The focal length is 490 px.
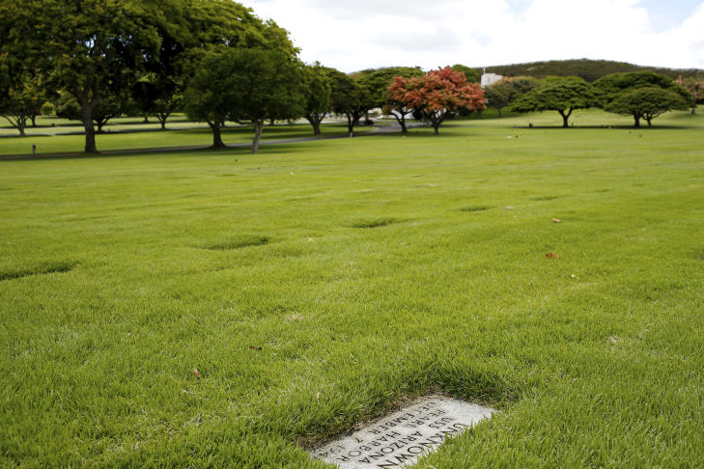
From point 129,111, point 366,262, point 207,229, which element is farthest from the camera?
point 129,111

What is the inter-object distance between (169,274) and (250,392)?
2.49m

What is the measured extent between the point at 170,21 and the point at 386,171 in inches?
843

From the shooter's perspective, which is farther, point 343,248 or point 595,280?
point 343,248

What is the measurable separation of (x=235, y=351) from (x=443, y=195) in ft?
24.6

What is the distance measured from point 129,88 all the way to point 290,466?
34.3 m

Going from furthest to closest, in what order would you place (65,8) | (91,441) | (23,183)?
1. (65,8)
2. (23,183)
3. (91,441)

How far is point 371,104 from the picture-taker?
54.6 m

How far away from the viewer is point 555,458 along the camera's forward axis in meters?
1.97

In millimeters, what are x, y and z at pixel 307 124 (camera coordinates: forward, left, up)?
(78249, 6840, 17311)

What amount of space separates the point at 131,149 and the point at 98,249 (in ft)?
109

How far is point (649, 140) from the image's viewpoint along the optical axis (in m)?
32.7

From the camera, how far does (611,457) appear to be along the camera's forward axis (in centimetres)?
194

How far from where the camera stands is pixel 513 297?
3782 mm

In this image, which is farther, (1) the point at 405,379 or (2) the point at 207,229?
(2) the point at 207,229

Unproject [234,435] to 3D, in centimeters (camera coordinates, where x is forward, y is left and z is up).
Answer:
(223, 52, -90)

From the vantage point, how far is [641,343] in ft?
9.47

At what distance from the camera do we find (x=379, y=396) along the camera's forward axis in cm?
257

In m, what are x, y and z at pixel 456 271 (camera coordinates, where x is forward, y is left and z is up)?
(4.54, -0.99, -0.35)

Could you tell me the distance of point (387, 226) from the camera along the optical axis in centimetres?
687

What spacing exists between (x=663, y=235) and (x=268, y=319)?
4941 mm

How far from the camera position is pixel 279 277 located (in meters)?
4.53

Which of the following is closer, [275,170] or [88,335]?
[88,335]
